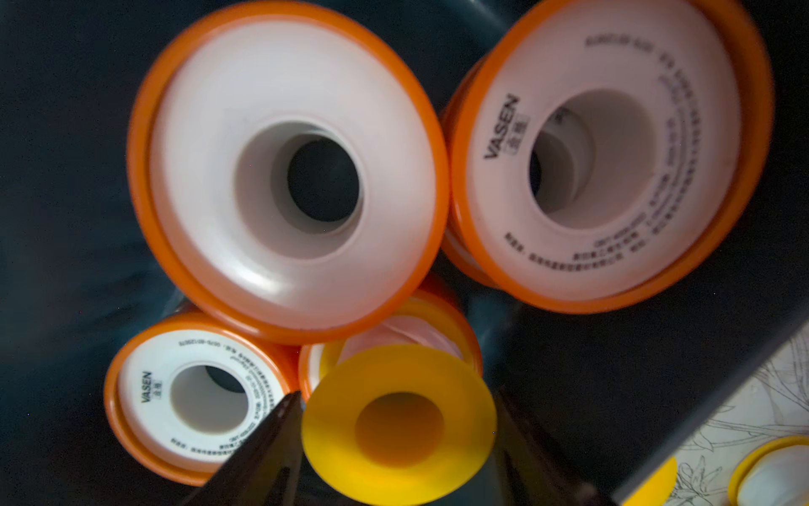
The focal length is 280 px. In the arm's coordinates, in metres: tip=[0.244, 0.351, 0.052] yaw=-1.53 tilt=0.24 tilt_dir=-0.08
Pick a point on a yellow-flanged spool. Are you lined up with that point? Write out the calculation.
Yellow-flanged spool: at (369, 456)
Going straight down, the gripper lands at: (399, 410)
Error right in the picture: about -0.009 m
Error up in the picture: about 0.000 m
Picture right, in the arm's axes = (cos(yaw), sin(yaw)) = (cos(-1.53), sin(-1.53)) = (0.041, -0.999)
Picture up, in the arm's axes = (-sin(yaw), cos(yaw)) = (0.999, 0.041)
Move = error right * picture right + error up * picture up = -0.009 * (0.041, -0.999) + 0.000 * (0.999, 0.041) = (0.000, 0.009) m
Goal = tip + move = (0.244, 0.351) + (0.000, 0.009) = (0.244, 0.360) m
Distance to move = sqrt(0.000^2 + 0.009^2) = 0.009 m
Lined up (within 0.02 m)? 0.009 < 0.02, so yes
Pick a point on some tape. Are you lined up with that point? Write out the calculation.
Tape: at (276, 76)
Going straight down, the gripper lands at: (399, 410)
Error right in the picture: about -0.027 m
Error up in the picture: about 0.090 m
Picture right, in the arm's axes = (cos(yaw), sin(yaw)) = (cos(-1.53), sin(-1.53)) = (0.041, -0.999)
Picture up, in the arm's axes = (-sin(yaw), cos(yaw)) = (0.999, 0.041)
Move = error right * picture right + error up * picture up = -0.027 * (0.041, -0.999) + 0.090 * (0.999, 0.041) = (0.089, 0.031) m
Goal = tip + move = (0.244, 0.351) + (0.089, 0.031) = (0.333, 0.382) m
Distance to move = sqrt(0.089^2 + 0.031^2) = 0.094 m
Lined up (within 0.02 m)? 0.094 >= 0.02, so no
